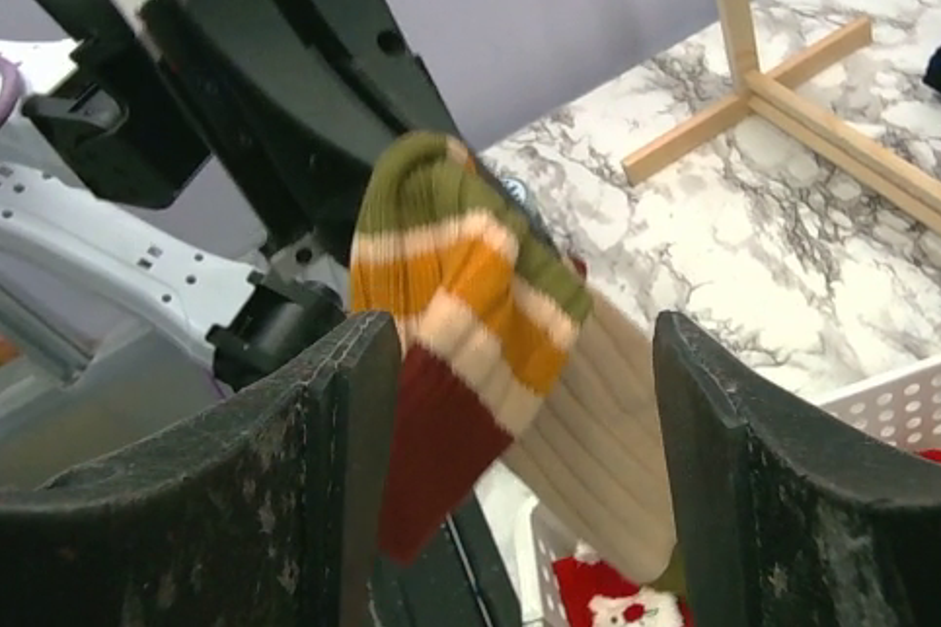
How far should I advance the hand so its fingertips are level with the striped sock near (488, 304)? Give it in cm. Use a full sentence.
The forward distance from the fingertips along the gripper's axis to the striped sock near (488, 304) is 1.9 cm.
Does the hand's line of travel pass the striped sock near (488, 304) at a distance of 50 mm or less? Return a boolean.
True
